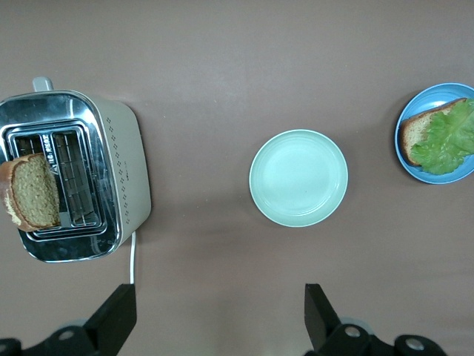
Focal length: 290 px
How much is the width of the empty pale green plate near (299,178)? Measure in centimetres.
20.0 centimetres.
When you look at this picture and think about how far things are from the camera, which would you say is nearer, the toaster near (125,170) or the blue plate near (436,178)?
The toaster.
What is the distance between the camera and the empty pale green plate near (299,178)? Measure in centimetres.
59.3 centimetres.
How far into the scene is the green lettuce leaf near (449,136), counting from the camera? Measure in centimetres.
55.2 centimetres.
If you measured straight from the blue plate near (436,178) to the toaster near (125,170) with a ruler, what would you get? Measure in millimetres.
603 millimetres.
